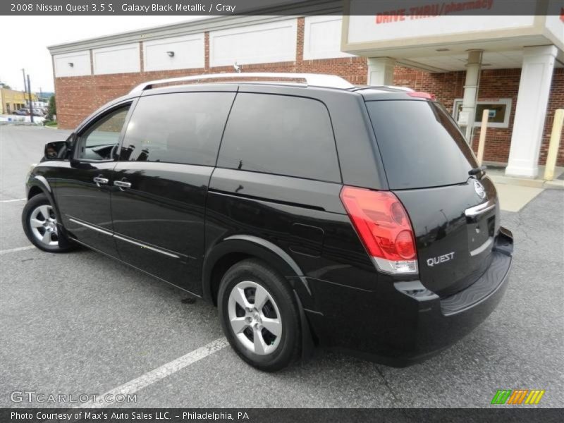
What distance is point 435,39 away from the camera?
1000cm

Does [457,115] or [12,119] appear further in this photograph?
[12,119]

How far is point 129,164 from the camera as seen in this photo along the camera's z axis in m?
3.40

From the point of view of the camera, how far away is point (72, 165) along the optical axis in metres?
4.05

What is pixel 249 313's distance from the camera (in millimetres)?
2629

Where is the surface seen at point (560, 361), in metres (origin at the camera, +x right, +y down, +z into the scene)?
(1.89, 1.02, 2.80)

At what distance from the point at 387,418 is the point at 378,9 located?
35.8 feet

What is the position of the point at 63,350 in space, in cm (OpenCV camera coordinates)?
(-150, 95, 283)

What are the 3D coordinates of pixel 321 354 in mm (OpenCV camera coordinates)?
(272, 974, 2814)

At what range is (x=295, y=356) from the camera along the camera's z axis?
7.96 ft

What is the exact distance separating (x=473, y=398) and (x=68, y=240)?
4.20 m

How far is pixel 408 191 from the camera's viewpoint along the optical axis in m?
2.16

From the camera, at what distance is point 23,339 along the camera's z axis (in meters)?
2.96

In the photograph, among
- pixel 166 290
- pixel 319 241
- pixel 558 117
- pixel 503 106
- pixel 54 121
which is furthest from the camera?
pixel 54 121

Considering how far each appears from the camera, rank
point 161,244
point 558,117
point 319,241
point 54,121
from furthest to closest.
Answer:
point 54,121 → point 558,117 → point 161,244 → point 319,241

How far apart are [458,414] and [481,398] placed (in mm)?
233

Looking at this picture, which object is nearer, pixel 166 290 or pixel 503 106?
pixel 166 290

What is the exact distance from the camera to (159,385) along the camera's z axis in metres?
2.49

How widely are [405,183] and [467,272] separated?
2.37 feet

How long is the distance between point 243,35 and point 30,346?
63.7 ft

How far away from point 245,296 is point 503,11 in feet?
31.2

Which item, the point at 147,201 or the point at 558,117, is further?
the point at 558,117

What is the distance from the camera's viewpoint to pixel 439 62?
1277 centimetres
